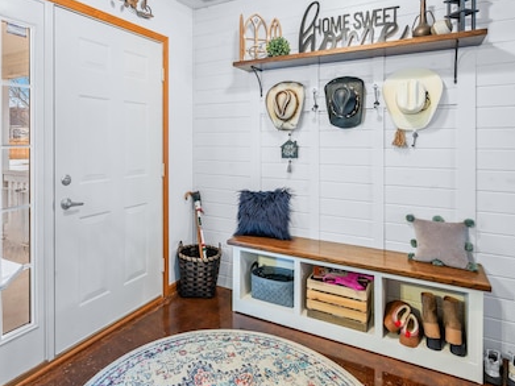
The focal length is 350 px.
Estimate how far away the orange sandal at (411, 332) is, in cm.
212.7
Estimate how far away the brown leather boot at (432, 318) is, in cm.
208.4
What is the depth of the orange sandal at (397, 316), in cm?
221.9
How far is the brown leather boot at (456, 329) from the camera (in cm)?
203.3
